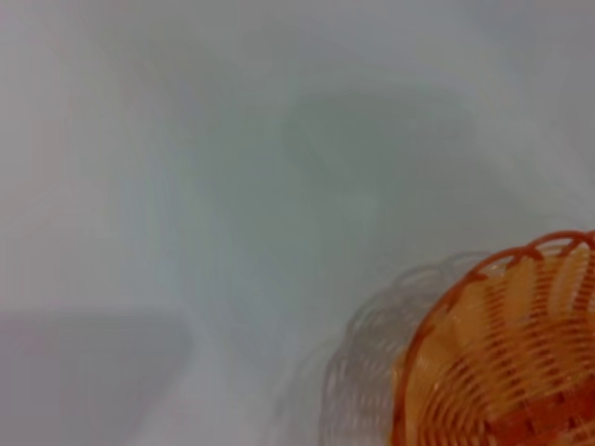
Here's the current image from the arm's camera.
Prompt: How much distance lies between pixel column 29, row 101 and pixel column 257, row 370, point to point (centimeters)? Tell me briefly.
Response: My estimate is 16 cm.

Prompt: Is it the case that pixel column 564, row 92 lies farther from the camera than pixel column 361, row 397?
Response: yes

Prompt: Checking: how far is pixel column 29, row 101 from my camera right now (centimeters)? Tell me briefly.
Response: Roughly 26 cm.

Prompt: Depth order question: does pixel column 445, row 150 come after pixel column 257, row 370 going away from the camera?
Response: yes

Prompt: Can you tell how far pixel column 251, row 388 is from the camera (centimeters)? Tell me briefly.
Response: I'd say 23 cm.

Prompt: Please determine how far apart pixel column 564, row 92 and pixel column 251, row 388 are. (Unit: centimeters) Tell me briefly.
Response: About 27 cm, straight-line.

